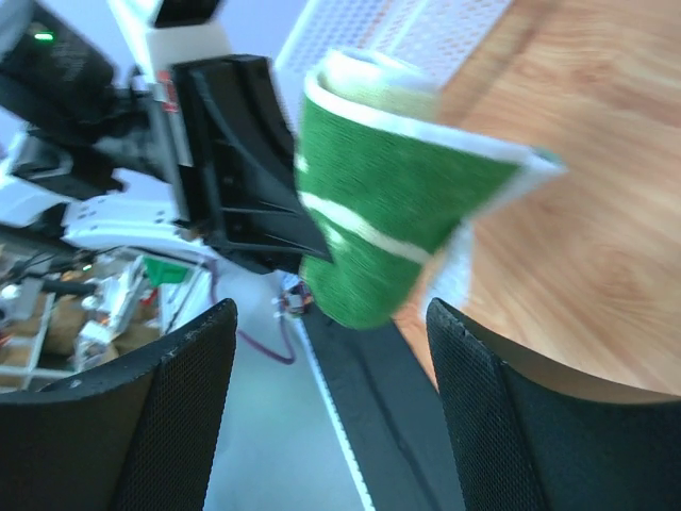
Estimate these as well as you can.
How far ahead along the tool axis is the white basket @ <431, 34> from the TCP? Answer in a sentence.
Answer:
Only counting the approach direction, the white basket @ <431, 34> is forward of the fingertip plane by 346 mm.
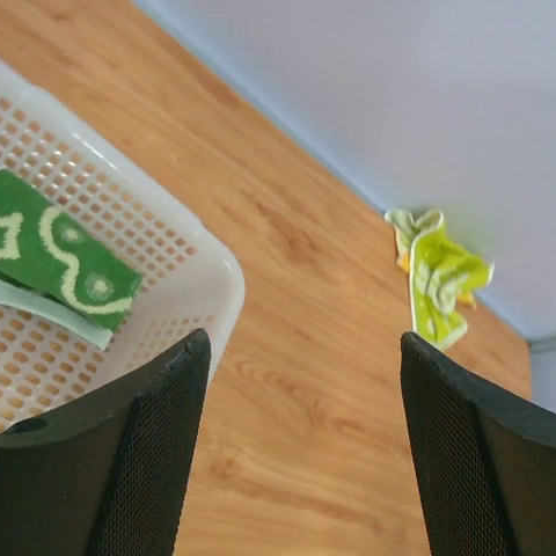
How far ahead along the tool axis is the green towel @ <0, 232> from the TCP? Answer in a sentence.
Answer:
Only counting the approach direction, the green towel @ <0, 232> is forward of the fingertip plane by 129 mm.
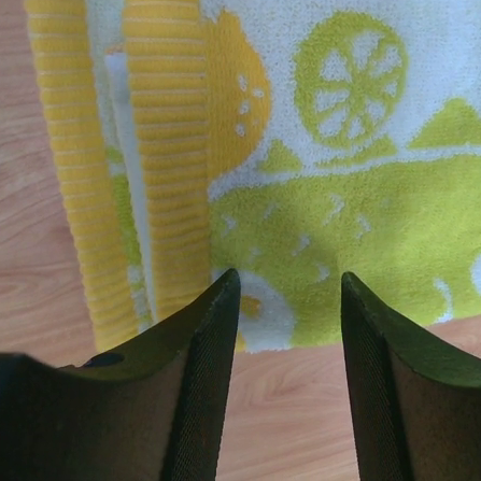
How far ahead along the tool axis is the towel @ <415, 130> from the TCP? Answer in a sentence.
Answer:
Only counting the approach direction, the towel @ <415, 130> is forward of the fingertip plane by 34 mm.
